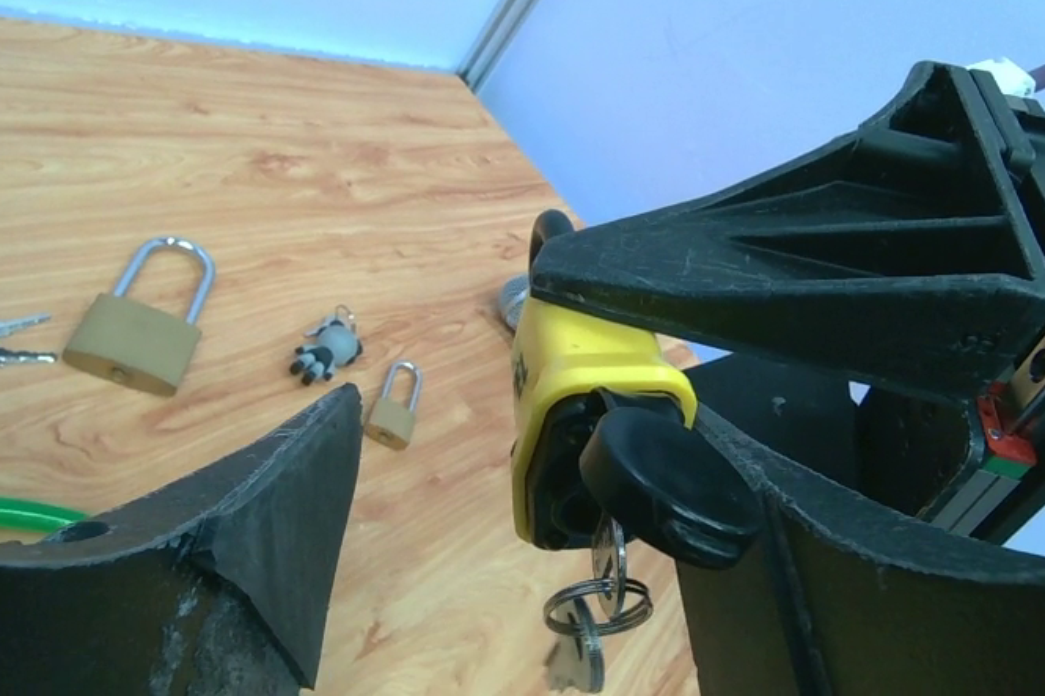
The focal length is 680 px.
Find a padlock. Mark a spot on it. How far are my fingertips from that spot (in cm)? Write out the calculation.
Where the fingertips would meet: at (510, 405), depth ≈ 14.9 cm
Padlock: at (131, 343), depth ≈ 36.3 cm
Ahead = object depth - fingertip depth = 36.3 - 14.9 = 21.4 cm
Right of the fingertips ≈ -20.6 cm
Down from the fingertips ≈ -0.8 cm
Straight-line distance = √(ahead² + right² + down²) = √(21.4² + (-20.6)² + (-0.8)²) = 29.7 cm
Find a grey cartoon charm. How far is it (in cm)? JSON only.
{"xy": [326, 354], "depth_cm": 44.0}
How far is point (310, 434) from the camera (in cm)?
11.2
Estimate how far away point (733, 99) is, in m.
0.748
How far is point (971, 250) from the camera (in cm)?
11.7
